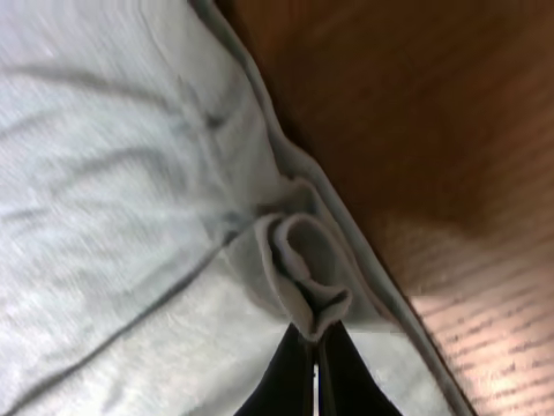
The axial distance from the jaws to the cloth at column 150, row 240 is 3.3 centimeters.
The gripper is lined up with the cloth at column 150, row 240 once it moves 5.2 centimeters left and 1.1 centimeters up.
